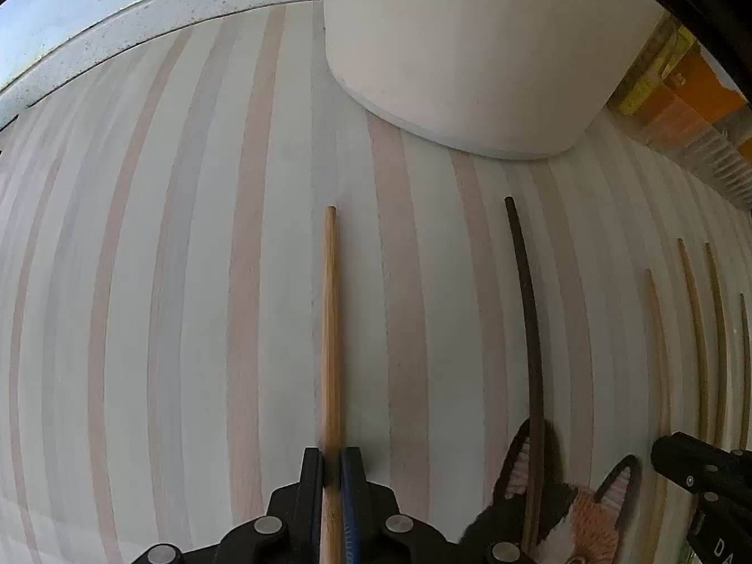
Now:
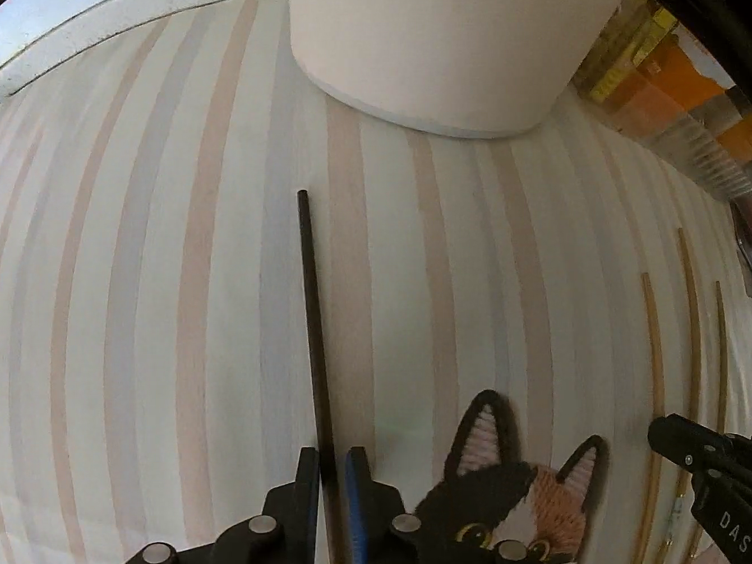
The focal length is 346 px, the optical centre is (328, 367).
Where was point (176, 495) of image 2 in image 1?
out of view
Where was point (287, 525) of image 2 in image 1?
on the gripper
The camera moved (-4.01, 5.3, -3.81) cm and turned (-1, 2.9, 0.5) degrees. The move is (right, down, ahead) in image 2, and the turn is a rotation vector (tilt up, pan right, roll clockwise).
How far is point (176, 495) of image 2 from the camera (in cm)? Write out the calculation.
In image 1: out of view, so can't triangulate
Estimated depth ~ 14.6 cm
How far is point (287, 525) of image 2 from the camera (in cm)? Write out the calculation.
In image 1: it moves with the camera, so can't triangulate
Estimated depth ~ 7.8 cm
